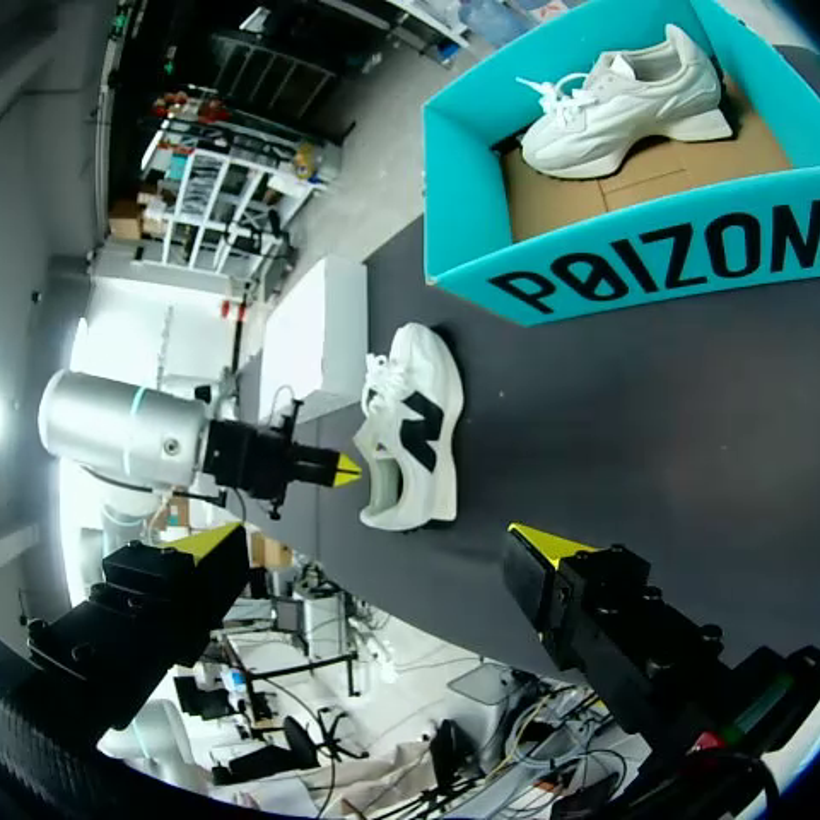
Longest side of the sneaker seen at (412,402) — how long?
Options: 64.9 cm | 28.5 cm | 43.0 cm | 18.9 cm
28.5 cm
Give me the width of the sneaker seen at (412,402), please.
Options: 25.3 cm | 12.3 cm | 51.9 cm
12.3 cm
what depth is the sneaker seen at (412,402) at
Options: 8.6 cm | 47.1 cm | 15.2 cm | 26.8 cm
47.1 cm
